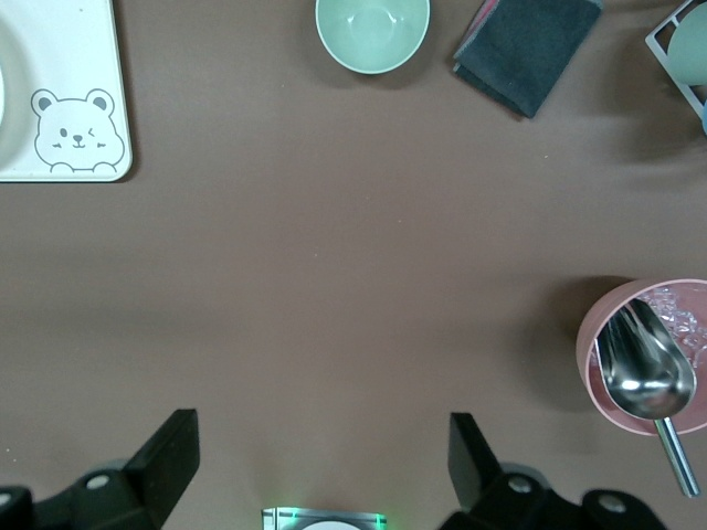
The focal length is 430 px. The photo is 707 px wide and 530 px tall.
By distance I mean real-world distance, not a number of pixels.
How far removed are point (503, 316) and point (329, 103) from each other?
13.98 inches

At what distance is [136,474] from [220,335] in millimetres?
502

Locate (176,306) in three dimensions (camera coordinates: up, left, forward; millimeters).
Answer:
(-55, 248, 587)

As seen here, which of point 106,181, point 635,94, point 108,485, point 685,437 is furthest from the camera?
point 685,437

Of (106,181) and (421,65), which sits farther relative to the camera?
(106,181)

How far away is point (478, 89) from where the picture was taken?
19.93 inches

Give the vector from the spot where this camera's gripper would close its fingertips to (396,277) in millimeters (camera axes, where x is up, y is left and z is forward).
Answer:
(45, -63, 403)

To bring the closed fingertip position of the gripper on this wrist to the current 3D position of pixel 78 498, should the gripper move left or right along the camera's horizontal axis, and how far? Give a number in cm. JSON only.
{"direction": "left", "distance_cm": 5.4}

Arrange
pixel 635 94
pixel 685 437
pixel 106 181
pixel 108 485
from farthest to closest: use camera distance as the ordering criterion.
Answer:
pixel 685 437 > pixel 106 181 > pixel 635 94 > pixel 108 485

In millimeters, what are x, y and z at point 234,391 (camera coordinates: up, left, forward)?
(-180, 175, 615)

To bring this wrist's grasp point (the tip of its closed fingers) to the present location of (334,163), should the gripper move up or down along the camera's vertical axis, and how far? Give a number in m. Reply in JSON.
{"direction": "up", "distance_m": 0.188}

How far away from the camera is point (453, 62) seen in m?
0.501

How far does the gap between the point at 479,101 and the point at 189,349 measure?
19.90 inches

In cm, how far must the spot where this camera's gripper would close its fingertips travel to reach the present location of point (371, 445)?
50.9

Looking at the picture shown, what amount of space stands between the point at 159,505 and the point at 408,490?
23.93 inches

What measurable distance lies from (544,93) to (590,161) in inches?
4.14

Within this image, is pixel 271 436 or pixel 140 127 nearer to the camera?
pixel 140 127

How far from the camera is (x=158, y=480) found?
11.9 centimetres

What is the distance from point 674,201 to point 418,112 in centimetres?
34.0

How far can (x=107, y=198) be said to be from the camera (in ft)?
1.819

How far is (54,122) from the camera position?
1.736 ft

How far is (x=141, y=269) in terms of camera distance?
22.68 inches

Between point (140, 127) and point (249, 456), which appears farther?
point (249, 456)

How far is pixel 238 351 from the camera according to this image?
600mm

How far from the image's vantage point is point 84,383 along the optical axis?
0.621m

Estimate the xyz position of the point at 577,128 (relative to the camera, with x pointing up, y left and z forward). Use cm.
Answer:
(16.7, -26.7, 51.3)

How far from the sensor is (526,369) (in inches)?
23.27
